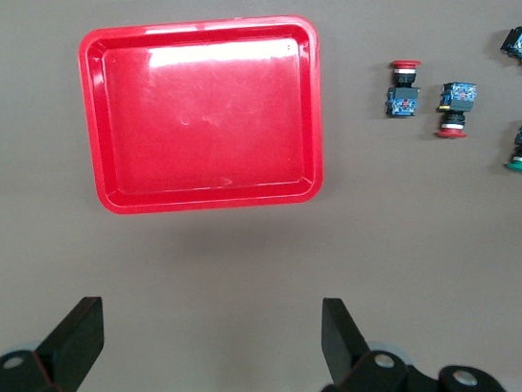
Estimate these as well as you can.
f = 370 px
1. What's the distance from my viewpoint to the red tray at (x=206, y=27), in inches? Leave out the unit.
20.0
